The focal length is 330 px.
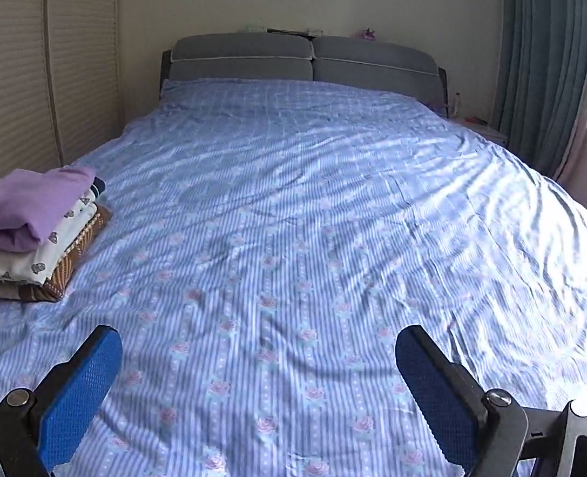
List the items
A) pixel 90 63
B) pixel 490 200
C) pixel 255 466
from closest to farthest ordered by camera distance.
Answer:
pixel 255 466
pixel 490 200
pixel 90 63

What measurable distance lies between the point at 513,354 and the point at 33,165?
1.84m

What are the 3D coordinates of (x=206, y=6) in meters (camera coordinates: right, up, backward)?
(-0.557, 1.611, -1.834)

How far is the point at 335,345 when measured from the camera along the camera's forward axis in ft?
1.31

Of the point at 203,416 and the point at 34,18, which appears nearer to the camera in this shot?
the point at 203,416

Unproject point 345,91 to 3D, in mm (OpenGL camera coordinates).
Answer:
(293, 785, -1655)

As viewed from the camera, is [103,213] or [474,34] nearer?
[103,213]

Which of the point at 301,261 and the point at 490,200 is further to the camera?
the point at 490,200

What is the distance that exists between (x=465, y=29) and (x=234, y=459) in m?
2.85

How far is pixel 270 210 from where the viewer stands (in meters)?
0.61

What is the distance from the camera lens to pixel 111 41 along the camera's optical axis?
1775mm

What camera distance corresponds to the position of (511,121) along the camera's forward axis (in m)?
2.00

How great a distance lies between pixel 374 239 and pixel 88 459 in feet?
1.74

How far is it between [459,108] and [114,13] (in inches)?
106.51

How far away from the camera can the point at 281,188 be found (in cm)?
69.7

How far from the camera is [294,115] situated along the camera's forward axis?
52.16 inches

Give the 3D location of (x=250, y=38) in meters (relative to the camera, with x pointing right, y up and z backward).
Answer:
(-0.241, 1.271, -1.824)

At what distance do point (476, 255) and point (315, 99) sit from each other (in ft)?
3.97

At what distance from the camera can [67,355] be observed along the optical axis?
13.16 inches

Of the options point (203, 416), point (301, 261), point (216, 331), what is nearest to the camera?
point (203, 416)

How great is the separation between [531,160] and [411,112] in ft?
3.72

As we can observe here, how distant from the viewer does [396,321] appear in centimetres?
43.5

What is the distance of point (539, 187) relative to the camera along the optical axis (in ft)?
3.02
